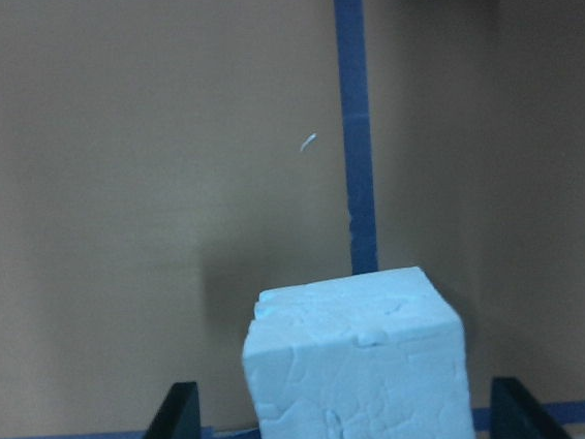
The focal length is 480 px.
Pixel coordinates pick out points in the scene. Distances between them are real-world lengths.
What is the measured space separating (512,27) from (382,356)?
0.123 m

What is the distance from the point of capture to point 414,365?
0.125 metres

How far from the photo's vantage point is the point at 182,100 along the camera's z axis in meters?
0.174

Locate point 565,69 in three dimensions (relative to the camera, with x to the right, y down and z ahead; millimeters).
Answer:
(97, -53, 167)

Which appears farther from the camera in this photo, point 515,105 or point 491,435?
point 515,105

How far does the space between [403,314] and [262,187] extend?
0.236 ft

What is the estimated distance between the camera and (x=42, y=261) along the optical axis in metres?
0.185

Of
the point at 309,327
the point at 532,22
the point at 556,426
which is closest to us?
the point at 556,426

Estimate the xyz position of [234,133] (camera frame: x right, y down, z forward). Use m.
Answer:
(-0.021, -0.031, 0.175)

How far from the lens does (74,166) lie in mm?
179

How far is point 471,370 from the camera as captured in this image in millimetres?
186

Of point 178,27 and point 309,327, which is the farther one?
point 178,27

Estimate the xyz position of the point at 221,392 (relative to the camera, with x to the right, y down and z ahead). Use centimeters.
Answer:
(-2.8, 6.9, 19.1)

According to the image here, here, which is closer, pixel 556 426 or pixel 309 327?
pixel 556 426

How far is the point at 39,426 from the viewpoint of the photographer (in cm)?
19.6

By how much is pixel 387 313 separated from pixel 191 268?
81mm

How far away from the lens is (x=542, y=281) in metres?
0.180

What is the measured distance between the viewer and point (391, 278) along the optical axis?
17.1 cm

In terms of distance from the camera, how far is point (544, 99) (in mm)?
169

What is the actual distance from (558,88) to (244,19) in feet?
0.375

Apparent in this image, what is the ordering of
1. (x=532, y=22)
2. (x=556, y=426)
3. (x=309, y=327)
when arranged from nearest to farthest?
(x=556, y=426), (x=309, y=327), (x=532, y=22)

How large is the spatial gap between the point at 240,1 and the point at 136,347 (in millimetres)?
135

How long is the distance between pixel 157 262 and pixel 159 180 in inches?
1.24
